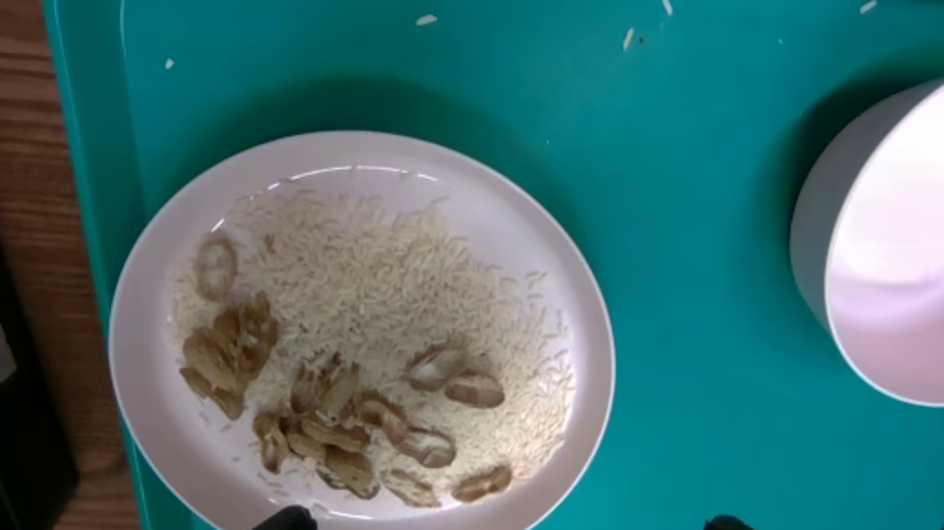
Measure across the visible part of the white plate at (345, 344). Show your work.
True span ≈ 18.4 cm
Endpoints: (126, 266), (600, 436)
Apparent span = √((600 - 126)² + (436 - 266)²) = 504 px
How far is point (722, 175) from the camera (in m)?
0.22
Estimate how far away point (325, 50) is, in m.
0.20
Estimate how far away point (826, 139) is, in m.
0.22
